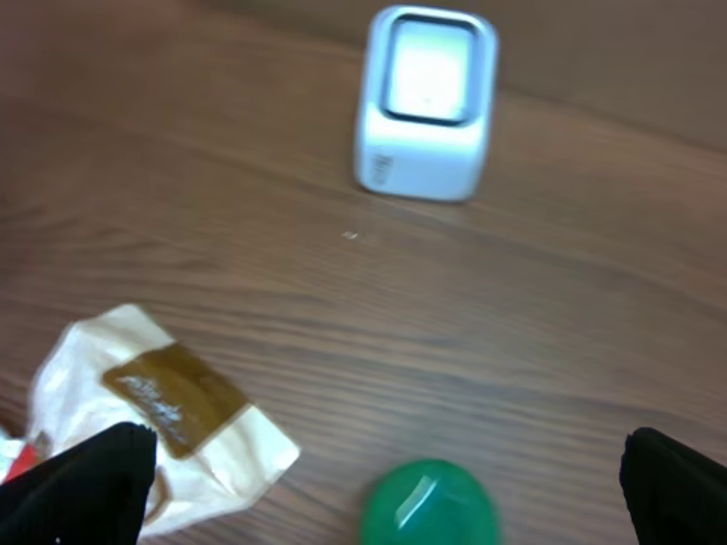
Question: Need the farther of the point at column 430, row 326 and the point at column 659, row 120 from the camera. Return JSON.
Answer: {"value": "point at column 659, row 120"}

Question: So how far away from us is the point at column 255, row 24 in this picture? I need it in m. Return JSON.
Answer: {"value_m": 0.484}

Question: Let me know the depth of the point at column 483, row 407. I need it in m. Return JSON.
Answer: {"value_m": 0.328}

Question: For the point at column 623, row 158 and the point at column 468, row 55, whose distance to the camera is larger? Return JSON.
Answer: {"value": "point at column 623, row 158"}

